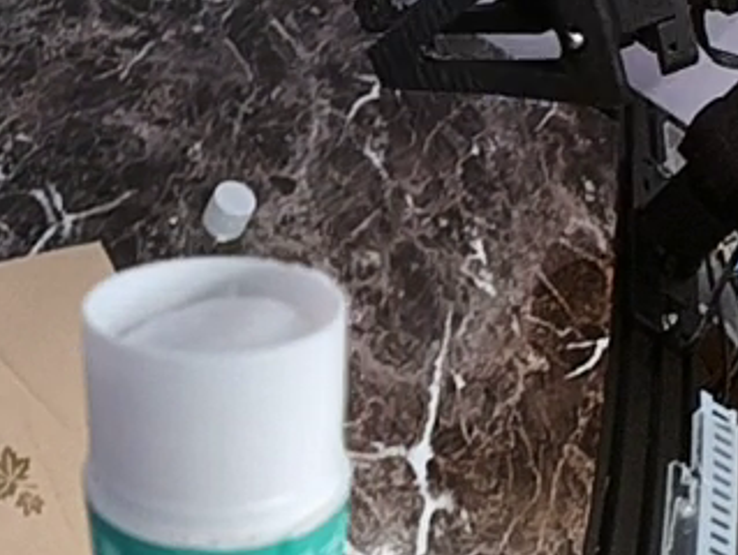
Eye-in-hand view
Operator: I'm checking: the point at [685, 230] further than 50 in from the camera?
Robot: no
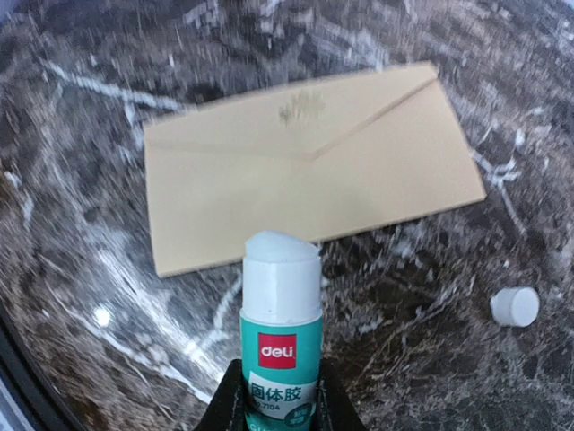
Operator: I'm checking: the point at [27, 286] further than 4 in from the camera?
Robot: yes
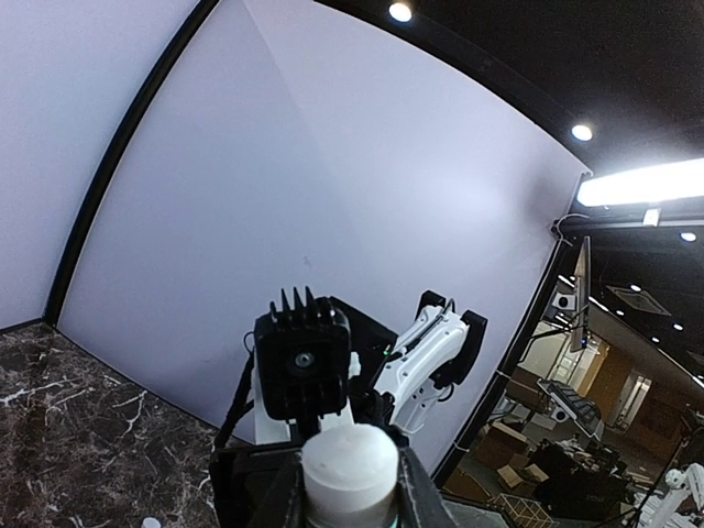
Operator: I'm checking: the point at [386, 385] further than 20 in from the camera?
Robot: no
